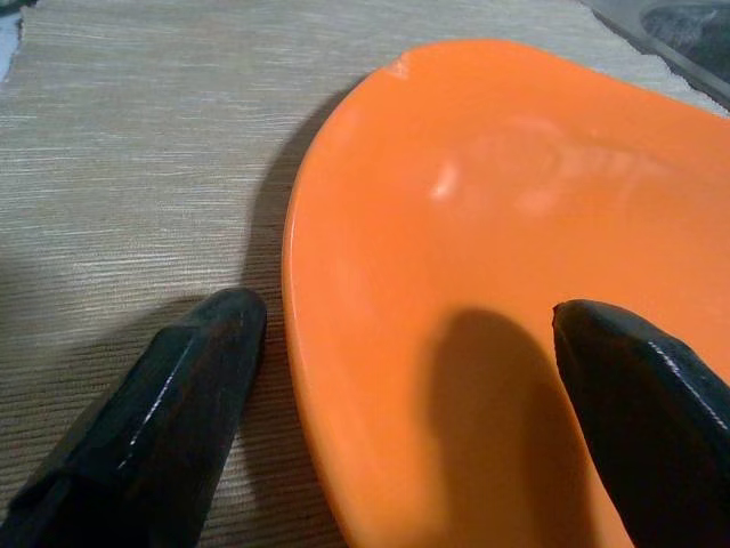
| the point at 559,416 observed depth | 9.8 cm |
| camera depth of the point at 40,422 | 8.6 cm |
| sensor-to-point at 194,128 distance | 15.4 cm |
